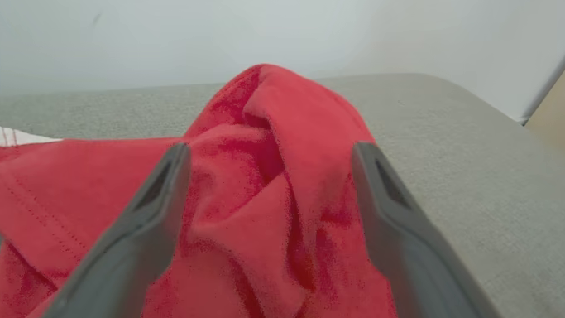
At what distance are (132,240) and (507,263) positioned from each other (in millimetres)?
292

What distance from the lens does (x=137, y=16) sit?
1.514 ft

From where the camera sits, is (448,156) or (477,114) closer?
(448,156)

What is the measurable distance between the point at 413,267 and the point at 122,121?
275mm

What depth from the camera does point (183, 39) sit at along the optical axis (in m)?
0.506

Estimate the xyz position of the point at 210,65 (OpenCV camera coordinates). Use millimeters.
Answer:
(-99, -130, 550)

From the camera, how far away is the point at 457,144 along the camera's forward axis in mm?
434

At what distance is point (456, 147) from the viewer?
425 mm

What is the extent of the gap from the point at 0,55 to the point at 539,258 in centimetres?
54.3

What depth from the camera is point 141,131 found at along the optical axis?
29.3cm

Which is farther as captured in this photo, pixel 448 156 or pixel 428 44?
pixel 428 44

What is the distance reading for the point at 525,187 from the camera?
1.305 ft

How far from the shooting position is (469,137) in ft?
1.508

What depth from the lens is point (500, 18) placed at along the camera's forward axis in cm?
78.5

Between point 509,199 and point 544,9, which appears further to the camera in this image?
point 544,9

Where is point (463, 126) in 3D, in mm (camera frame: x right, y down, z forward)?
(219, -40, 486)

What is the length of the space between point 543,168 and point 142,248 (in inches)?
19.58

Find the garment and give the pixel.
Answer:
(265, 225)
